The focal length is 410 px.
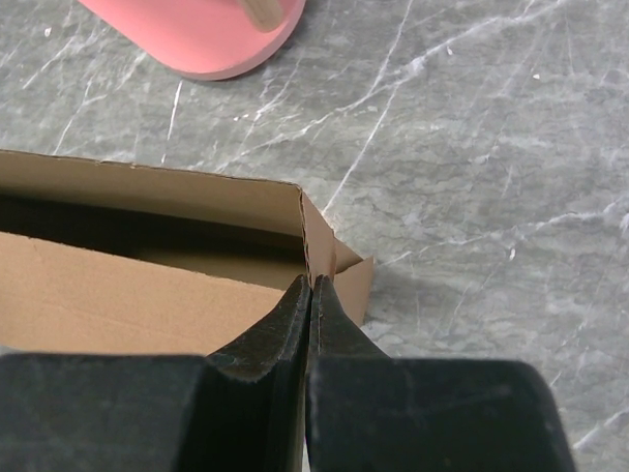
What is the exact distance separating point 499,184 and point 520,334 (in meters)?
0.12

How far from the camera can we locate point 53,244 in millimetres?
196

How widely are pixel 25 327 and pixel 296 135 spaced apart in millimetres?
259

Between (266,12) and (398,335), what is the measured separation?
296 millimetres

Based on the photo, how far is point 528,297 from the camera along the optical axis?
32.5 cm

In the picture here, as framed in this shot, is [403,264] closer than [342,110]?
Yes

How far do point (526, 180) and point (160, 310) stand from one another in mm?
299

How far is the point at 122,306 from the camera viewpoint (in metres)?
0.19

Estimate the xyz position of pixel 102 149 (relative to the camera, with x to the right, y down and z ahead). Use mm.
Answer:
(-221, -91, 430)

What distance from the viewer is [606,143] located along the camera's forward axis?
0.32 m

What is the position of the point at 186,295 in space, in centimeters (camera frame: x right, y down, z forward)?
(-5.6, 2.6, 18.0)

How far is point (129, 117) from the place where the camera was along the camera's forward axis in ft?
1.40

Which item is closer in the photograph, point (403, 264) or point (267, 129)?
point (403, 264)

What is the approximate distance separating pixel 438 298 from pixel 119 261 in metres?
0.25

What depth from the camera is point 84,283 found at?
194mm

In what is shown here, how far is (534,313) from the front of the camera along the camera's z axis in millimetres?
323

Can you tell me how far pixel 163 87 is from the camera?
42.1 centimetres

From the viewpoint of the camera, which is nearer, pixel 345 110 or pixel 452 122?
pixel 452 122

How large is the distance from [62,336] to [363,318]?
220mm

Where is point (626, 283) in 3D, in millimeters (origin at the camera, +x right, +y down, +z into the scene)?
(246, 37, 310)

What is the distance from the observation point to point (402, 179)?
35.7cm
